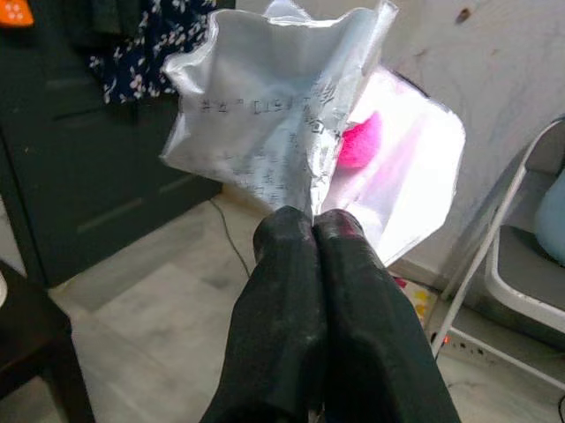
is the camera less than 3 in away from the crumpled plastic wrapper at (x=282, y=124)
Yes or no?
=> No
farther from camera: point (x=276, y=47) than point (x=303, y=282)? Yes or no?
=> Yes
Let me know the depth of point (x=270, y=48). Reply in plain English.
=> It's roughly 4.7 in from the lens.
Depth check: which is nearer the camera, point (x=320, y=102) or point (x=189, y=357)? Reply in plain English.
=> Looks like point (x=320, y=102).
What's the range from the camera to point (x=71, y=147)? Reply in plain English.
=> Depth: 36.1 in.
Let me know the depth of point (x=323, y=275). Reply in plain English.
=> Its depth is about 2.8 in.
